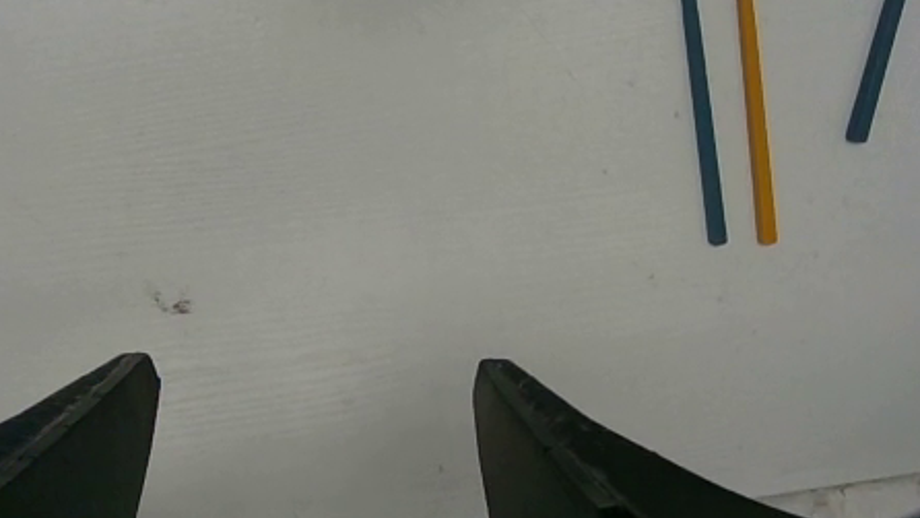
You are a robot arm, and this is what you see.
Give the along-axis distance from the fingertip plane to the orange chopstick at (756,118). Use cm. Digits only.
19.7
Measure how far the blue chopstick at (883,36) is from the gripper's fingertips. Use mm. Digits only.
334
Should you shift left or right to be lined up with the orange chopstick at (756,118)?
right
